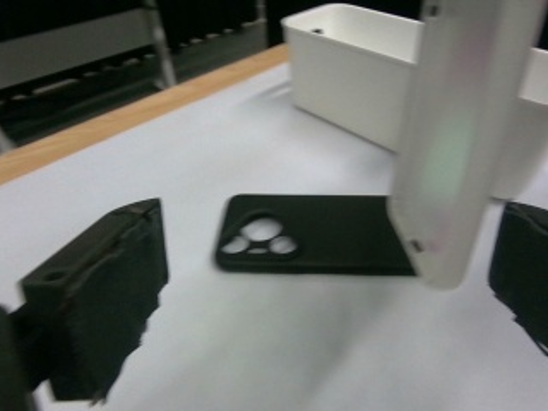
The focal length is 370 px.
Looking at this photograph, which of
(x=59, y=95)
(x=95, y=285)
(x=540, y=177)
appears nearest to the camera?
(x=95, y=285)

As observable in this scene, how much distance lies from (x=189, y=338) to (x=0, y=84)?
1.635 meters

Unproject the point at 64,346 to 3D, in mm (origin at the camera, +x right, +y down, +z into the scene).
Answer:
(-34, 23, 62)

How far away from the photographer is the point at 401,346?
0.721ft

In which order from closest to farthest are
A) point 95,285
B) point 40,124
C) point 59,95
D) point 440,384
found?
point 95,285 < point 440,384 < point 40,124 < point 59,95

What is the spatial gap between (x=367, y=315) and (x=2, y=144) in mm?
1720

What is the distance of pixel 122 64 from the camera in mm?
2124

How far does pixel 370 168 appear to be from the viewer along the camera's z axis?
34.9cm

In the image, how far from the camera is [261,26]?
2.593 metres

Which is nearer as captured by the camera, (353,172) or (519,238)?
(519,238)

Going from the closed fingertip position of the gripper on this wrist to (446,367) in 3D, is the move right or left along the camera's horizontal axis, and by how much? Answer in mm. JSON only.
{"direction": "right", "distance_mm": 84}

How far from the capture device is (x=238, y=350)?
0.226 metres

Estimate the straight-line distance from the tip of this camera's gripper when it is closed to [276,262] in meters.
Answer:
0.153

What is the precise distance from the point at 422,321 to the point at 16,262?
296mm

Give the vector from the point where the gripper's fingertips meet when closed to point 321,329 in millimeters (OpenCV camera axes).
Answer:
(14, 70, 119)

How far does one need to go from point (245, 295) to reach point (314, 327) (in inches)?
2.04

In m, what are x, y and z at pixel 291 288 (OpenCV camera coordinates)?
(0.013, 0.057, 0.256)

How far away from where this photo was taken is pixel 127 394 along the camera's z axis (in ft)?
0.693

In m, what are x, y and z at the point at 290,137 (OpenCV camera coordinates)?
(0.018, -0.072, 0.396)

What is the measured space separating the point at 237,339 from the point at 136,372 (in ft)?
0.198

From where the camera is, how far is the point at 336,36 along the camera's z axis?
0.434 m

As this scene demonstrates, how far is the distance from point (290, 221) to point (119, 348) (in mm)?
221

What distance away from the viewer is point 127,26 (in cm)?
163.5

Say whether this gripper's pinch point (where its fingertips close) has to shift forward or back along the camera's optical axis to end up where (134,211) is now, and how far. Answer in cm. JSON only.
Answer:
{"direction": "back", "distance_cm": 2.7}

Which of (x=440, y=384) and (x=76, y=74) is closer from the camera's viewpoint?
(x=440, y=384)

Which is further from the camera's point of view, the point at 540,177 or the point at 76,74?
the point at 76,74

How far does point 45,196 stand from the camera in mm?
346
